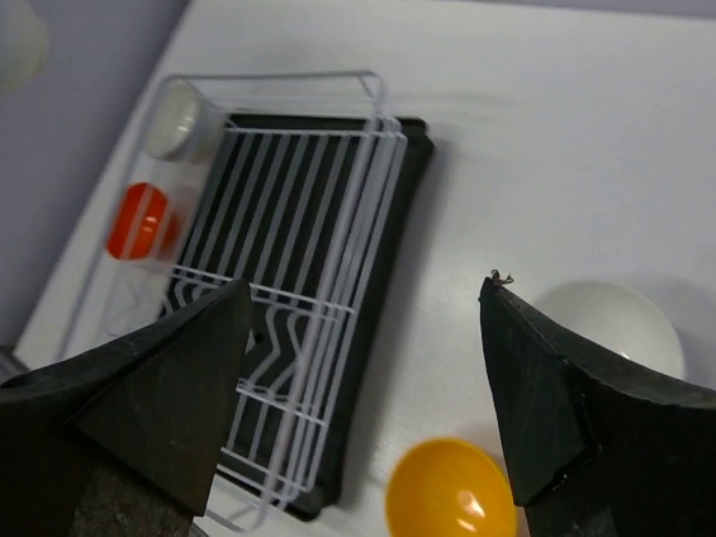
Input: Which way, right or left, is the correct direction to pan the camera to centre the white bowl at (608, 314)?
Output: right
Input: If you push the white bowl at (608, 314) toward the centre of the photo, on which side of it are you, right or left?
Output: right
